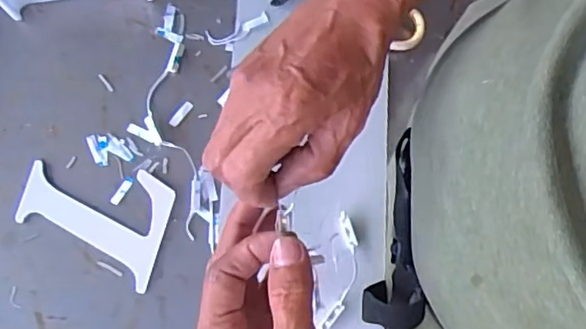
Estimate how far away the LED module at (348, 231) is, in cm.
47.5
